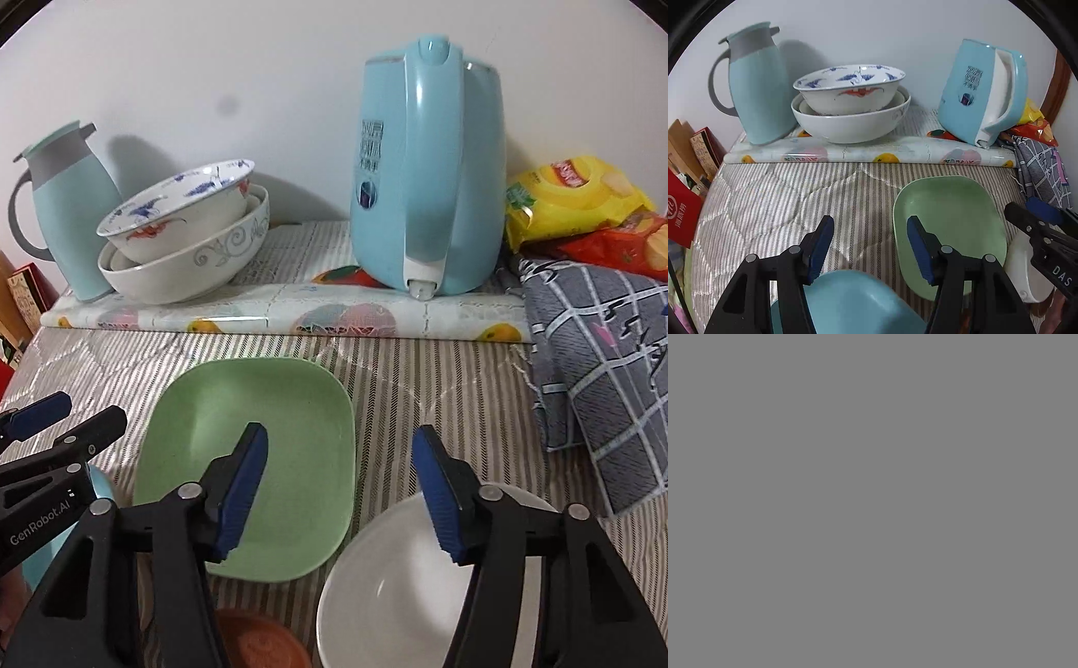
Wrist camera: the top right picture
> Who's farther from the camera here, the table at (770, 201) or the blue plate at (847, 303)? Answer in a sentence.
Comparing how far the table at (770, 201) and the blue plate at (847, 303) are from the camera, the farther is the table.
> camera to point (846, 300) distance pls
Answer in a sentence.
In camera coordinates, point (846, 300) has a depth of 0.115 m.
> Tell me the distance from the camera to the thermos jug at (755, 84). Answer in a sentence.
The thermos jug at (755, 84) lies at roughly 0.173 m from the camera.
> Depth-wise, point (914, 218) or point (819, 259): which comes first? Answer in a sentence.
Looking at point (914, 218) and point (819, 259), the camera sits closer to point (819, 259).
> Does point (936, 65) fall at a range of less than 0.7 m from the camera?
yes
> What's the distance from my viewpoint to point (996, 172)? Answer in a sentence.
Measured from the camera, point (996, 172) is 0.228 m away.
> Estimate the camera's range to point (820, 188). Answer in a sentence.
The camera sees point (820, 188) at a depth of 0.210 m.
> What's the distance to point (844, 147) from the camera position? Answer in a sentence.
The estimated depth of point (844, 147) from the camera is 0.224 m.
